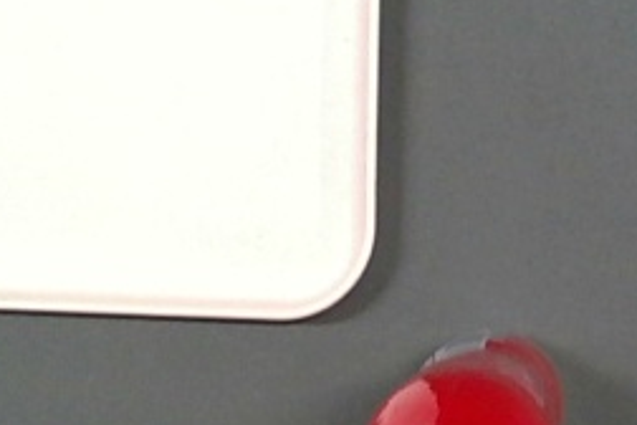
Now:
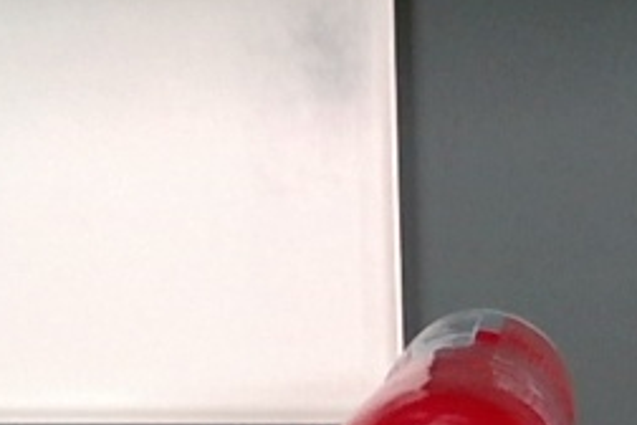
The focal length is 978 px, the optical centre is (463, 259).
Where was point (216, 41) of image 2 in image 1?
out of view
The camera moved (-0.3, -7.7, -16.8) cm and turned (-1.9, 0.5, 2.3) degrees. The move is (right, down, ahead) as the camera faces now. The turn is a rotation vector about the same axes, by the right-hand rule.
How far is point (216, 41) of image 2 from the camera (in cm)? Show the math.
In image 1: out of view, so can't triangulate
Estimated depth ≈ 52.6 cm
